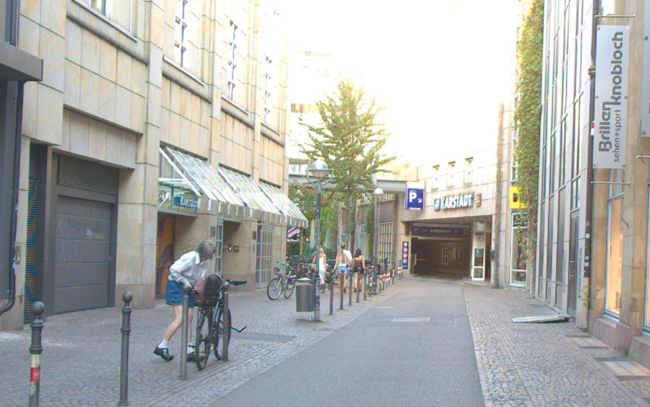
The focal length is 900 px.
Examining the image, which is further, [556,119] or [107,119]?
[556,119]

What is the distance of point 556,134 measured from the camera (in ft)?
84.5

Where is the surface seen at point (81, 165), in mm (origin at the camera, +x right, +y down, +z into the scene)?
(-5107, -753, 19229)

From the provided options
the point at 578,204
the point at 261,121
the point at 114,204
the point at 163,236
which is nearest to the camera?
the point at 578,204

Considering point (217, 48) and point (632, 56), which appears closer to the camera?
point (632, 56)

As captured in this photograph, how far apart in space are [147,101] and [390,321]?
7456mm

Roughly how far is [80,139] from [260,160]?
14.5 meters

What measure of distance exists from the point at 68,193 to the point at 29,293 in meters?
3.08

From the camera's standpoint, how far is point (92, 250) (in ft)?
65.8

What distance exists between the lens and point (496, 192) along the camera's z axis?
41036 mm

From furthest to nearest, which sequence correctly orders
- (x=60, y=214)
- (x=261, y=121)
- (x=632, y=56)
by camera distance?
(x=261, y=121) > (x=60, y=214) > (x=632, y=56)

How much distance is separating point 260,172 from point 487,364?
2114cm

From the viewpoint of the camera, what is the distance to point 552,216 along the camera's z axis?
26.6 meters

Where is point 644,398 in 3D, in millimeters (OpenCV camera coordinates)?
(3392, 1968, 9305)

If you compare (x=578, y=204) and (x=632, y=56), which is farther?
(x=578, y=204)

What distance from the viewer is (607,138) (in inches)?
550

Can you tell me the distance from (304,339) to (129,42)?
8.01 metres

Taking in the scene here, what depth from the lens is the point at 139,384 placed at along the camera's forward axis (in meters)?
10.0

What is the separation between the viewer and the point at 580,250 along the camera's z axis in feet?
61.8

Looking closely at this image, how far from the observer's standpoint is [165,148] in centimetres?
2293

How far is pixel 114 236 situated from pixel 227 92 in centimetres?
889

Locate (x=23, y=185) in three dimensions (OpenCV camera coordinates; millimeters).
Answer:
(-5039, -279, 15353)

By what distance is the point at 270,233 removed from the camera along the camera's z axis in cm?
3601
